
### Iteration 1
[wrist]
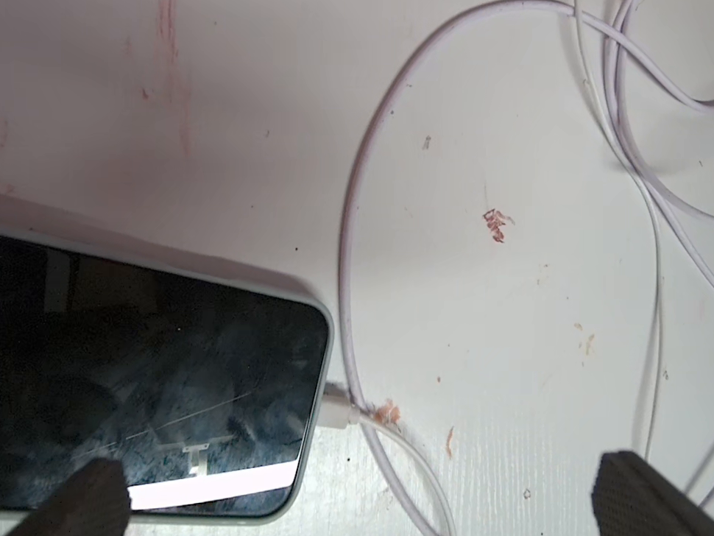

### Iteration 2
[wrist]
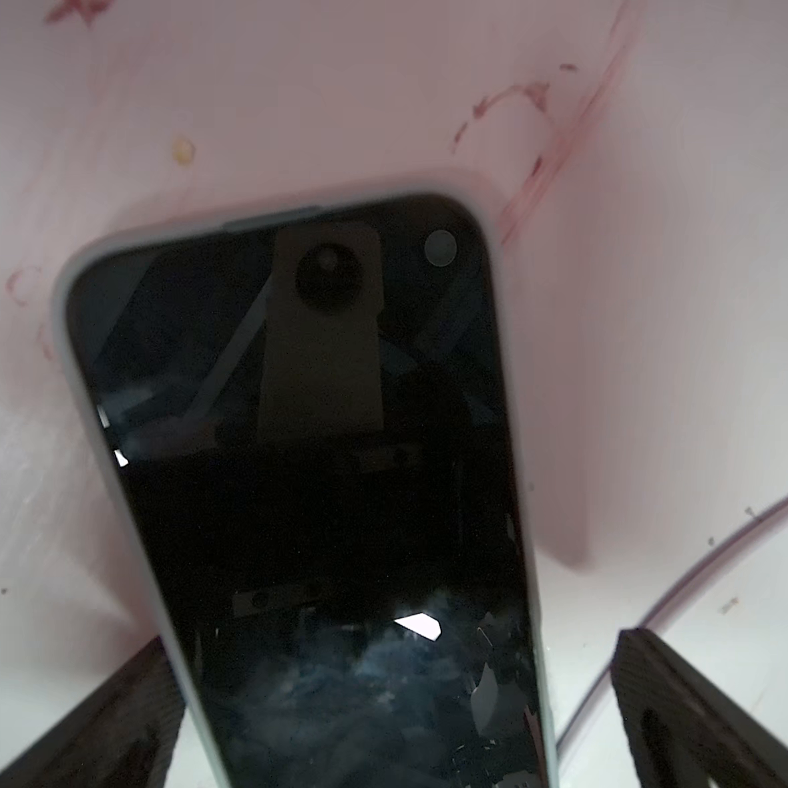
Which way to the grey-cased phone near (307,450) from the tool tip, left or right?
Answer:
left
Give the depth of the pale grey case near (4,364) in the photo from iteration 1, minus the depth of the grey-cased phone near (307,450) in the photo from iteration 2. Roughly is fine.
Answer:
53mm
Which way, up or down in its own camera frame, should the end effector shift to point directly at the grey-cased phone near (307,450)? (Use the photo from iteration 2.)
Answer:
up
